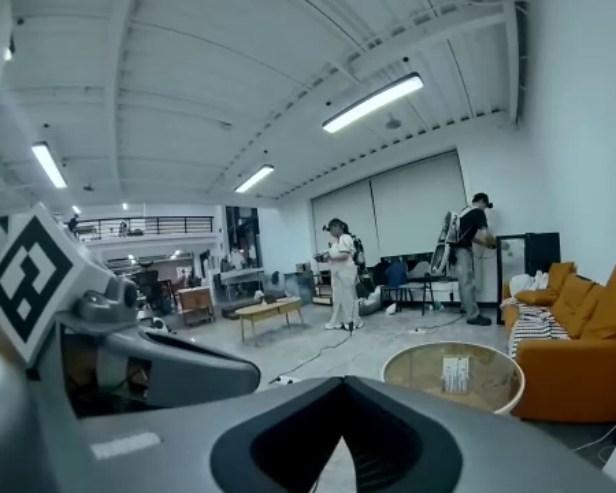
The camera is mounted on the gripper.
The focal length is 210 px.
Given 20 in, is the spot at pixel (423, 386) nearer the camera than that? no
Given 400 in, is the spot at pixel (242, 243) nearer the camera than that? yes
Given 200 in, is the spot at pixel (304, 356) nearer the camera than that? yes
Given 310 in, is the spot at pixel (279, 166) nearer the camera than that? yes
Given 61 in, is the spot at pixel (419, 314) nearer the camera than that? no
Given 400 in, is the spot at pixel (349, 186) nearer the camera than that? yes
